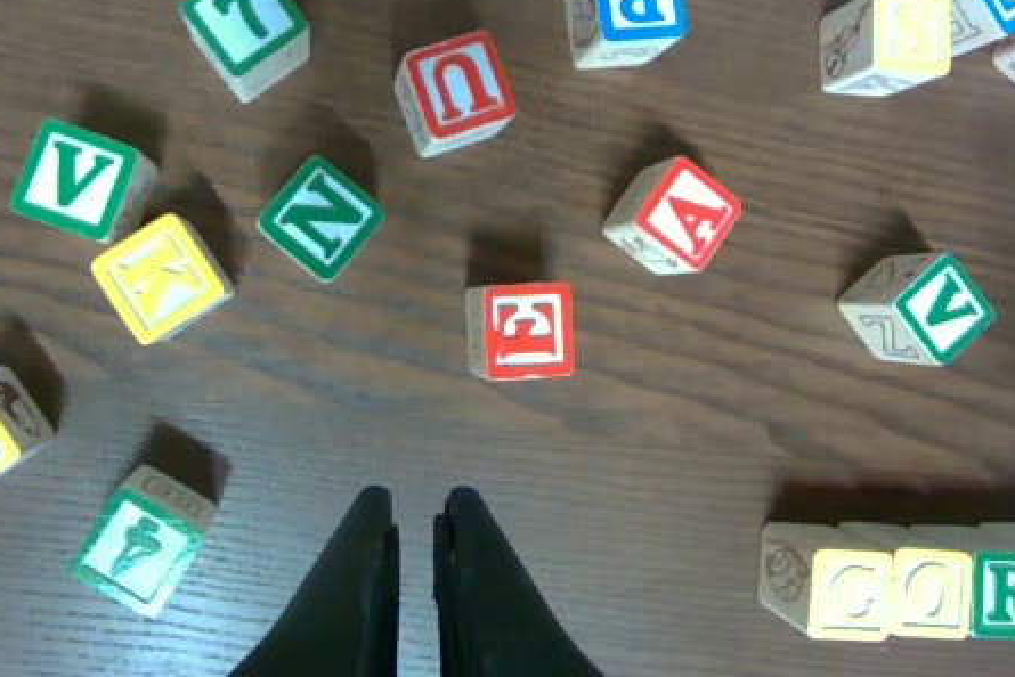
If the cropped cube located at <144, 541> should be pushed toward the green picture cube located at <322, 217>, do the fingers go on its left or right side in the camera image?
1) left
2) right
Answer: 1
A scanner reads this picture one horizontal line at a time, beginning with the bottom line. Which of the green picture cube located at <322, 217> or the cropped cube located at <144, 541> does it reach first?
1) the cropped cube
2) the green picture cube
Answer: 1
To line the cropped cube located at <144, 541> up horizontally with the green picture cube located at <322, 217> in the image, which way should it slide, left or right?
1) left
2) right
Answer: 2
